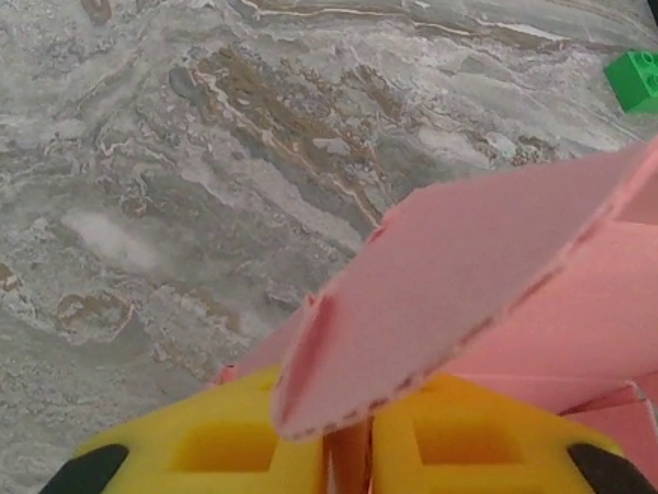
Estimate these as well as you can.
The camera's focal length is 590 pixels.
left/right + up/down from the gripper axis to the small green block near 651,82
Right: 0.176m, down: 0.031m.
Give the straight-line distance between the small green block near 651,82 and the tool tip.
0.314m.
